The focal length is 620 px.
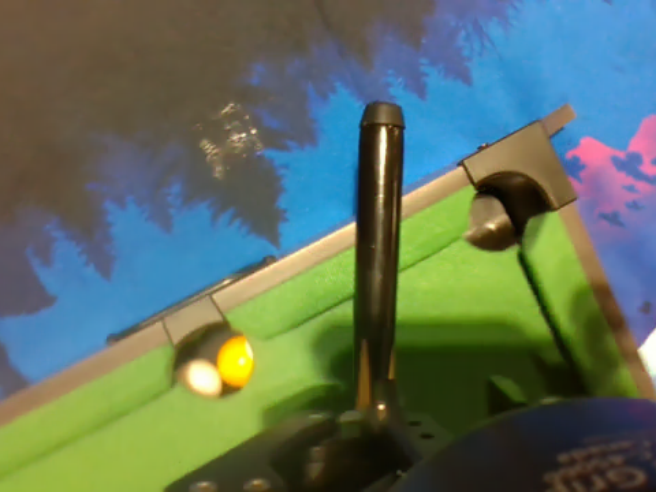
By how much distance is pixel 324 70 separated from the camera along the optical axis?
33.0 cm

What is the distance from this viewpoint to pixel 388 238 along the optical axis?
246 mm

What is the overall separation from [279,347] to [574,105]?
0.689 feet

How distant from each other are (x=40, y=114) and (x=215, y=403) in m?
0.173

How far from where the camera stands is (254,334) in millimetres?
272

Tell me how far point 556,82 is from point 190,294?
0.231 metres

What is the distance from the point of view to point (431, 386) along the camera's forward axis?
0.966ft

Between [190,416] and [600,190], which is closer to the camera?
[190,416]

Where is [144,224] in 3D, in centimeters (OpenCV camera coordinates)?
(-9.7, -1.1, 32.8)

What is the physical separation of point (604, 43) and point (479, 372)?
0.197 meters

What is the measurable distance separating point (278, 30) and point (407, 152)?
9.4cm

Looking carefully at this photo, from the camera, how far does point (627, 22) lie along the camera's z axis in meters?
0.342

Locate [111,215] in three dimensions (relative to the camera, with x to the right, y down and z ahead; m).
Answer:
(-0.113, -0.016, 0.326)

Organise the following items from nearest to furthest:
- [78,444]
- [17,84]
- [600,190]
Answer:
[78,444]
[17,84]
[600,190]

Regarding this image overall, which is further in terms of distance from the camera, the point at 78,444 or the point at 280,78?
the point at 280,78

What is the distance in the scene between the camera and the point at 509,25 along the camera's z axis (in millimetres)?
337

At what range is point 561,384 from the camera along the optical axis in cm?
28.9

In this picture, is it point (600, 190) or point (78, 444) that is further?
point (600, 190)

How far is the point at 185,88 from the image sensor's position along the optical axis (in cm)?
32.5

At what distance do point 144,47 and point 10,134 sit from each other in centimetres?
8.1

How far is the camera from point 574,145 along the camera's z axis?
13.50 inches

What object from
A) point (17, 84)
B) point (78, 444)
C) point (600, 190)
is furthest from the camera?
point (600, 190)

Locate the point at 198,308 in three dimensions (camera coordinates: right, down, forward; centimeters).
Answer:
(-5.5, 2.6, 26.3)
